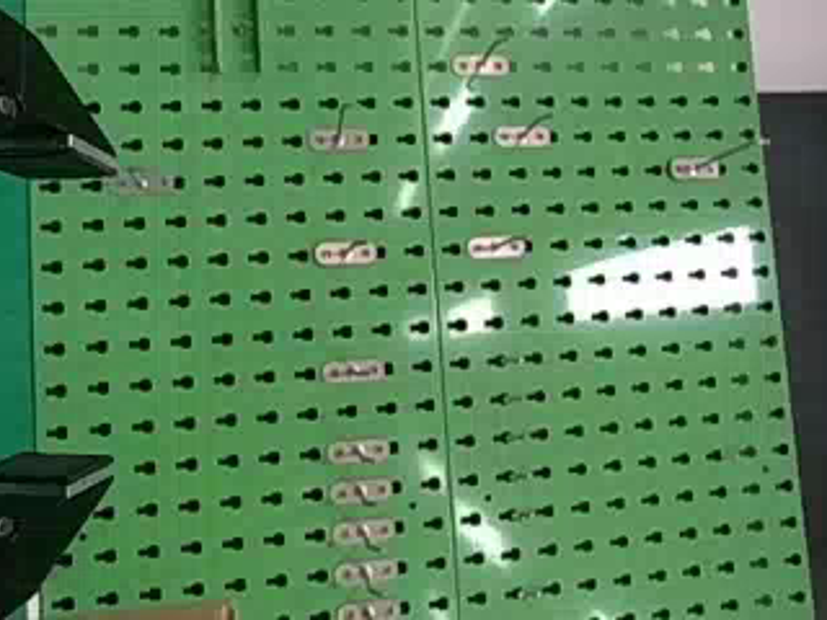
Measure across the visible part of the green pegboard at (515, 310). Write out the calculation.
Actual span ≈ 110.2 cm
Opposite edges: (34, 310), (776, 310)
Span in the image = 776 − 34 = 742 px
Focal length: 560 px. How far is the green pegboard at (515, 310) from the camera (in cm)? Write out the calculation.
Distance = focal length × actual span / span in the image = 560 × 110.2 / 742 = 83.2 cm
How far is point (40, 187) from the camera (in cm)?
76.1
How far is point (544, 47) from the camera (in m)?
0.855
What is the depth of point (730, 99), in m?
0.886
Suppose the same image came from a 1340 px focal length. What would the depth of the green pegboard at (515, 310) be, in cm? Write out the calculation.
Distance = focal length × actual span / span in the image = 1340 × 110.2 / 742 = 199.0 cm
